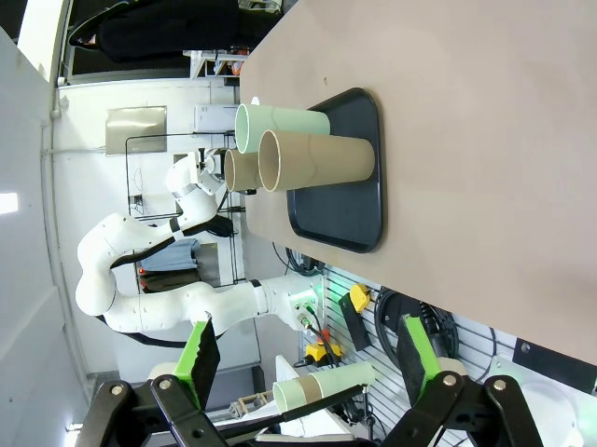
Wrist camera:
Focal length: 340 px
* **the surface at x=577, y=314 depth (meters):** 0.23
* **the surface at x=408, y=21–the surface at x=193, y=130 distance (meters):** 4.10
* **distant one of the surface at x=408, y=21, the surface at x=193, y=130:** surface at x=193, y=130
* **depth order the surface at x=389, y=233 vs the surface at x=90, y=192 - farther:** surface at x=90, y=192
